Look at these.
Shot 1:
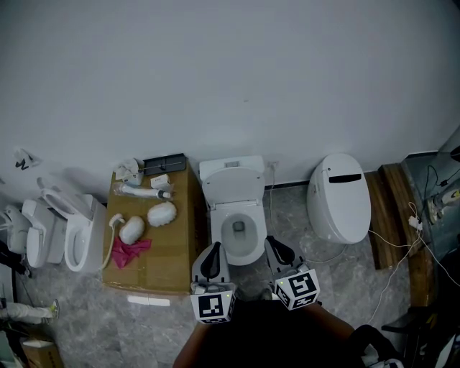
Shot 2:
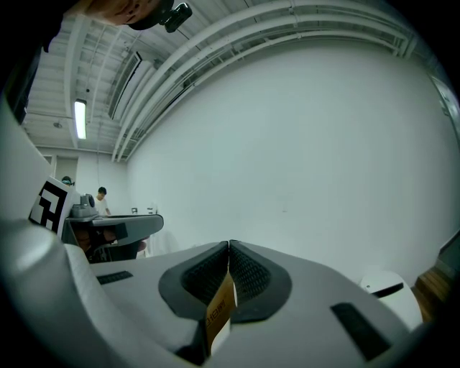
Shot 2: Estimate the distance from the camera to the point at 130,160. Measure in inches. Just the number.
99.0
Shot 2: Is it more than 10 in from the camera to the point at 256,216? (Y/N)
Y.
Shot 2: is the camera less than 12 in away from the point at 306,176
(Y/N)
N.
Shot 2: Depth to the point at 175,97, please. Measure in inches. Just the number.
50.3
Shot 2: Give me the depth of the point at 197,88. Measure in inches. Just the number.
45.8
